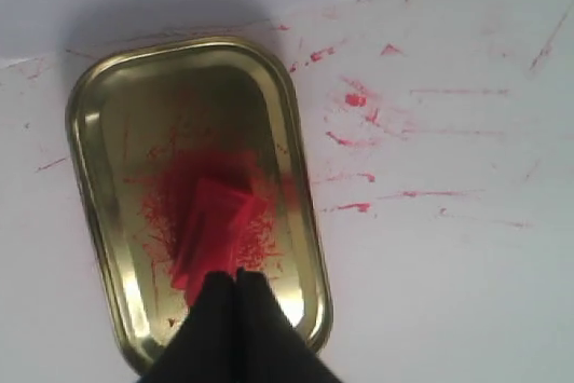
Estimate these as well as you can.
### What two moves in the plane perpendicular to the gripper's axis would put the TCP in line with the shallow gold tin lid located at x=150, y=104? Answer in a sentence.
Shift 3.1 cm left and 2.4 cm up.

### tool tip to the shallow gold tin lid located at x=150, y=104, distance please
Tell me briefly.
roughly 10.6 cm

